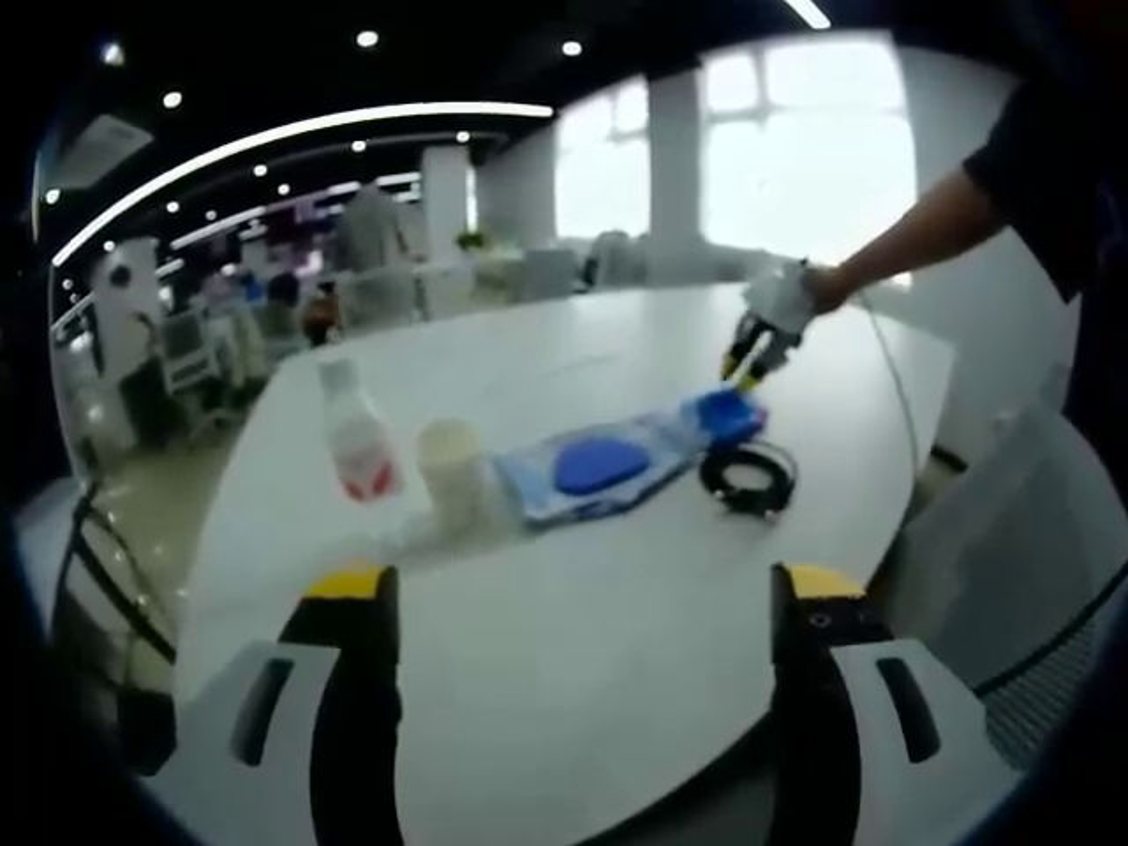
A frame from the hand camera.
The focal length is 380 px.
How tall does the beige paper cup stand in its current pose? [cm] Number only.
8.0
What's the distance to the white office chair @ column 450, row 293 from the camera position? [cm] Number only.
299.7
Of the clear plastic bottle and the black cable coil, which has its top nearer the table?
black cable coil
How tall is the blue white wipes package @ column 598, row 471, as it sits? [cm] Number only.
2.9
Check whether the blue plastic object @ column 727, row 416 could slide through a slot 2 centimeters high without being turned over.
no
